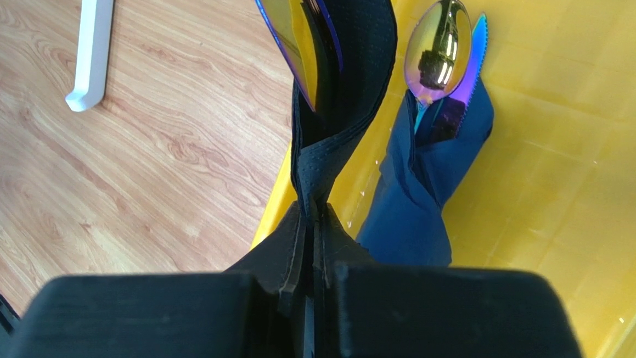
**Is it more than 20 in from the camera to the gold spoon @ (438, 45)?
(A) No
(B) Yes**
A

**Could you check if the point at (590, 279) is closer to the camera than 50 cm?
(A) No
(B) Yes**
B

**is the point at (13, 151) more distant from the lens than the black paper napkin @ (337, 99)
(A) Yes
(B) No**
A

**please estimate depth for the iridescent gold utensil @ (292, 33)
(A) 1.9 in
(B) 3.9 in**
B

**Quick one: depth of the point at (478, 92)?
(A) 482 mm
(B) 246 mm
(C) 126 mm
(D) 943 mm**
B

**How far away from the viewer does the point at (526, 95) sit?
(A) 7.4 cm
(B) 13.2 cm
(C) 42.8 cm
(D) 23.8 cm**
D

